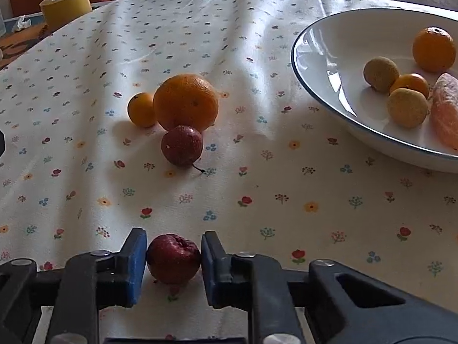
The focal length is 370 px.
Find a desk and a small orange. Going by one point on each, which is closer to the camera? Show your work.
Desk: at (311, 218), depth ~ 17.6 cm
Small orange: at (141, 109), depth ~ 25.9 cm
Comparison: 17.6 < 25.9
Answer: desk
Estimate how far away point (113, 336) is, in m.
0.15
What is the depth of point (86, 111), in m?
0.30
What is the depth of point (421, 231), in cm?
15.1
